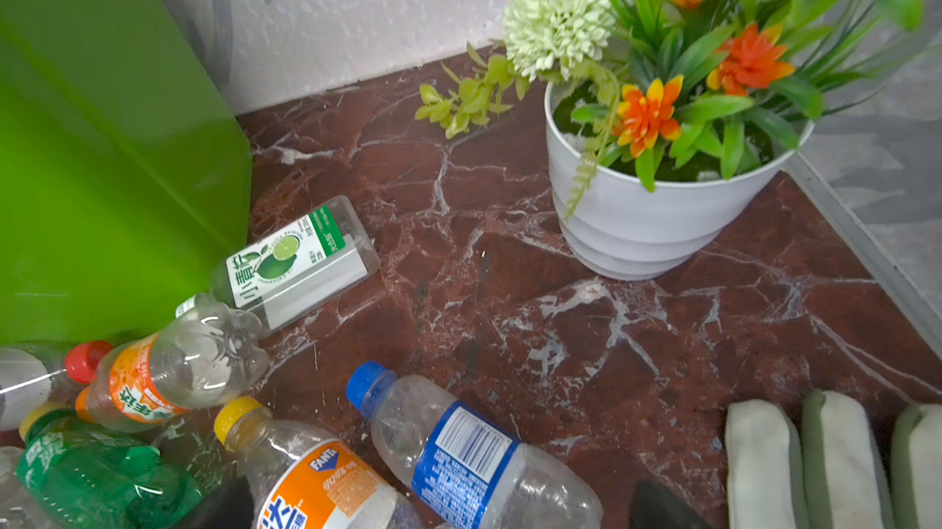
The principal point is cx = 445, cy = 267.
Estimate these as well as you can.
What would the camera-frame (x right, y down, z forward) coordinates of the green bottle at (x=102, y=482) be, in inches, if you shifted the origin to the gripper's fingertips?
-7.5, 2.3, 5.0
